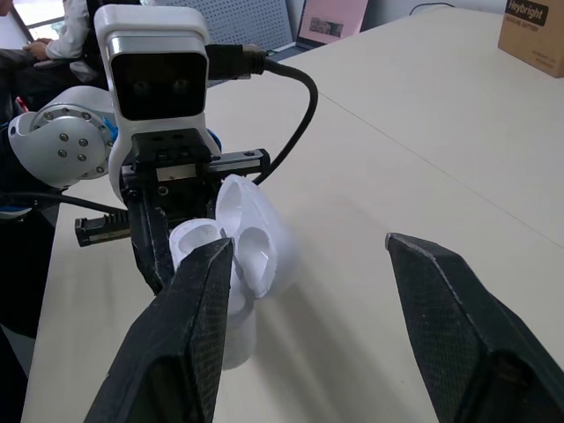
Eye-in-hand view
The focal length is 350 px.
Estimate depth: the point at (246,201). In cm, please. 10.8
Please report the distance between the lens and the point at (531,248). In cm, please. 26.7
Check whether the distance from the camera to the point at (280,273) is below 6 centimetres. No
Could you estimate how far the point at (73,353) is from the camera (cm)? 27.6
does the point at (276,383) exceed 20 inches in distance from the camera No
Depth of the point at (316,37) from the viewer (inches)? 41.3
